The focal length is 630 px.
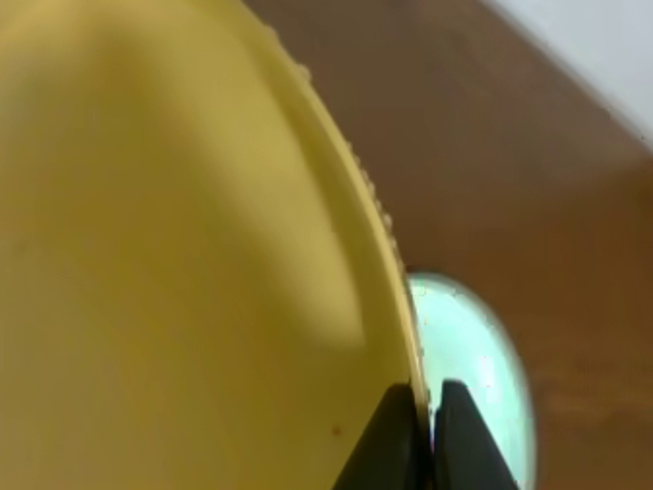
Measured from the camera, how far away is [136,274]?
0.432ft

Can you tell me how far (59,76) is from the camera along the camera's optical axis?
0.135 m

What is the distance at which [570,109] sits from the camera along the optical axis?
62.3cm

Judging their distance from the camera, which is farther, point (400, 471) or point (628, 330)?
point (628, 330)

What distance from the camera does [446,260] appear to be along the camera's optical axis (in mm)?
436

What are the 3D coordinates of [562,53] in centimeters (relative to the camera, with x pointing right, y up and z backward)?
(24.5, 19.9, -61.5)

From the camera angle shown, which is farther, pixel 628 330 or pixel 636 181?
pixel 636 181

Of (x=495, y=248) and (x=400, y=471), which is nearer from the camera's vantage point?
(x=400, y=471)

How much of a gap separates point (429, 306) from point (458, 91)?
19.7cm

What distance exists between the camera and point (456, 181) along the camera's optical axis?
465 millimetres

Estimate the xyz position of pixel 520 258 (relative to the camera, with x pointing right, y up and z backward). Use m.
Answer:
(0.158, -0.011, -0.495)

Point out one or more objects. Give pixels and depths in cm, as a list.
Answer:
- pale yellow plate [59, 248]: 14.1 cm

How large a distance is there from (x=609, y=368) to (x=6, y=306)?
20.61 inches

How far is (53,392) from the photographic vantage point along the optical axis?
143 millimetres

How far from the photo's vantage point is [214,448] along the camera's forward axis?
4.90 inches

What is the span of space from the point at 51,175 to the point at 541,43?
57.1 cm

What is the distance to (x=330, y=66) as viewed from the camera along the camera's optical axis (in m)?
0.407

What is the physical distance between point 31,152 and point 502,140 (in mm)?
441
